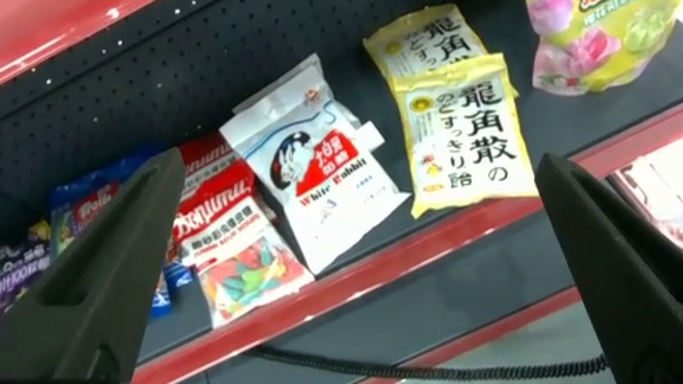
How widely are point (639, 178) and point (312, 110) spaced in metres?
0.684

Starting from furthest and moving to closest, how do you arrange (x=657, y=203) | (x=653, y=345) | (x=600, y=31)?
(x=657, y=203) → (x=600, y=31) → (x=653, y=345)

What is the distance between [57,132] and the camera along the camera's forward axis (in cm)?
58.1

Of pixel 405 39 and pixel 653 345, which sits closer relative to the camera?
pixel 653 345

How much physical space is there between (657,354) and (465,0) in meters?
0.629

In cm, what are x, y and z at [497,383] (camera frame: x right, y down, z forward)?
(28.2, 34.8, 84.6)

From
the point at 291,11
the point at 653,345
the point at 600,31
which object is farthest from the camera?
the point at 291,11

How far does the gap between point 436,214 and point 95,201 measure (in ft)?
1.449

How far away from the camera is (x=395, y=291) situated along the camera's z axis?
2.927ft

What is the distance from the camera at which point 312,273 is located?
520 millimetres

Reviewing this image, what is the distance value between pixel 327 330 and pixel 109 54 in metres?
0.610

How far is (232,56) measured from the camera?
58.8cm

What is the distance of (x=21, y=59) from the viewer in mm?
172

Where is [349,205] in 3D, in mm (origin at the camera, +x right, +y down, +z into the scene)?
(9, 16, 516)

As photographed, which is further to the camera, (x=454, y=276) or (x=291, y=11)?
(x=454, y=276)

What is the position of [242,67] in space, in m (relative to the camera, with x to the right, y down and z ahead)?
(-0.131, -0.164, 0.605)

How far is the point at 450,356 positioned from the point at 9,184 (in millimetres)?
762

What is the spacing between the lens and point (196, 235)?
1.777 ft

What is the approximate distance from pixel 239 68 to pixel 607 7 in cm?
42.3

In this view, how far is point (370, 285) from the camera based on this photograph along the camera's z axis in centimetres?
53.4

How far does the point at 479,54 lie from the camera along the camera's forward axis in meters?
0.571

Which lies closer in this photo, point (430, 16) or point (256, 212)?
point (256, 212)

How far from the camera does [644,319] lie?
0.292 feet
